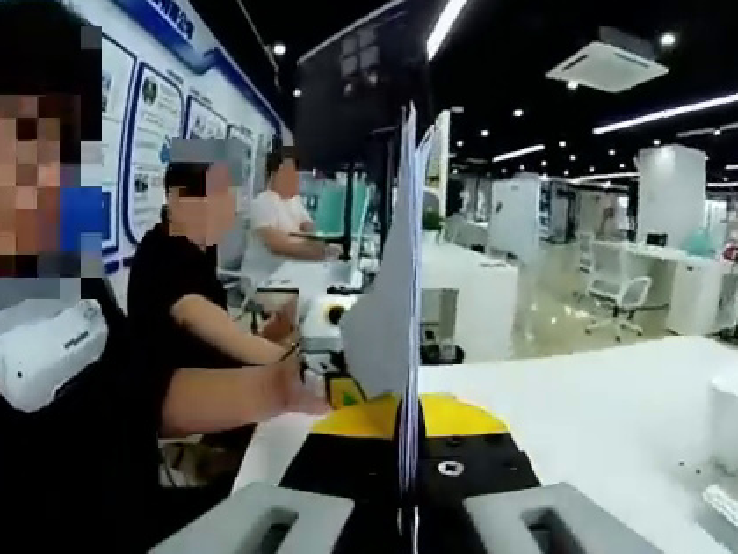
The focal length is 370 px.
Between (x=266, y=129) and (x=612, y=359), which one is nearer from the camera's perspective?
(x=612, y=359)

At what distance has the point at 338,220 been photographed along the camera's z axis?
1816 mm

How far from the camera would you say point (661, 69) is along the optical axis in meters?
2.09

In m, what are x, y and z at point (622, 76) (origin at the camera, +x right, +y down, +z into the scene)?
(2.358, -1.824, 2.471)

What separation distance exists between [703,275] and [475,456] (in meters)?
3.72

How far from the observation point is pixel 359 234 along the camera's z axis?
185.3 centimetres

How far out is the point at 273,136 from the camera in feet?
17.18

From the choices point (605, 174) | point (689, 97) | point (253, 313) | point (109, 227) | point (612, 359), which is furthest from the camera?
point (605, 174)

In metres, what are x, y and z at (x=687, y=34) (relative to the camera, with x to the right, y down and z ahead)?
(2.773, -2.048, 1.771)

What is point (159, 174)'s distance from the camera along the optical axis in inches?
84.26

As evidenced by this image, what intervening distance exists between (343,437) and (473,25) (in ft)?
12.03

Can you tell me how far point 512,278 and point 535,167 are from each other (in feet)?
11.36

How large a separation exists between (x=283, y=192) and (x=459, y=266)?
1.17m

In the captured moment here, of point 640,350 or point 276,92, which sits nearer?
point 640,350

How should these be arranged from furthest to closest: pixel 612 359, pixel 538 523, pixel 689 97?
pixel 689 97 > pixel 612 359 > pixel 538 523

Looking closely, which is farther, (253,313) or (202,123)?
(202,123)

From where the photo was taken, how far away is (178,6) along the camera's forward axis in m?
1.82

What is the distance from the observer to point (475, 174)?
493.5cm

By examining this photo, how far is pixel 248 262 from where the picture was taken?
212.8 cm

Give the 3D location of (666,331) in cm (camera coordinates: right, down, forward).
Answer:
(286.8, 65.3, 274.0)

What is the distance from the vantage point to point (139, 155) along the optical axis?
6.086 feet

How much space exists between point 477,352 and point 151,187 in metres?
2.35

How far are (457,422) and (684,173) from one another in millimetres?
6537
